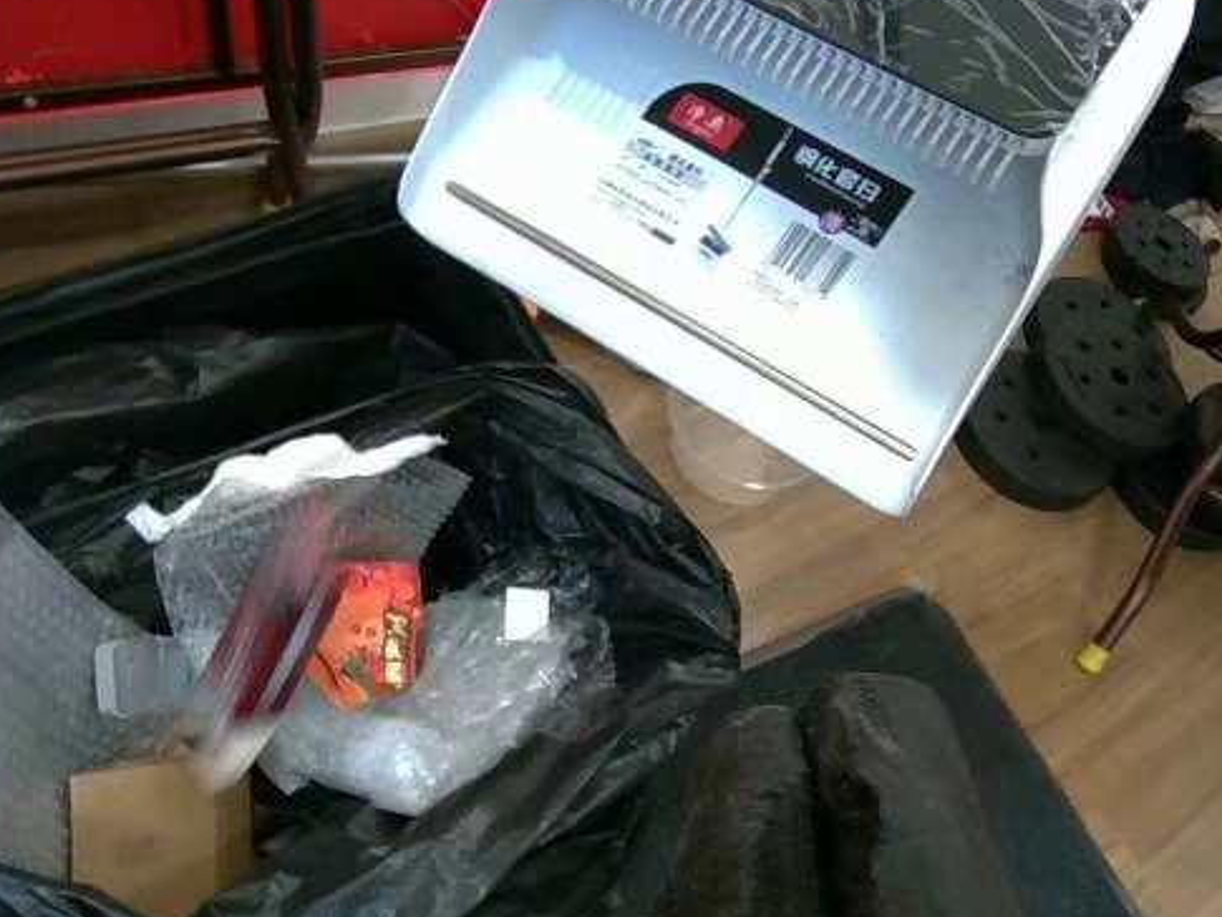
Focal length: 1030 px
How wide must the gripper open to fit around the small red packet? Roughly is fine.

57 millimetres

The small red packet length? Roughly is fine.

88 millimetres

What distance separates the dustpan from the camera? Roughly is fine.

428 millimetres

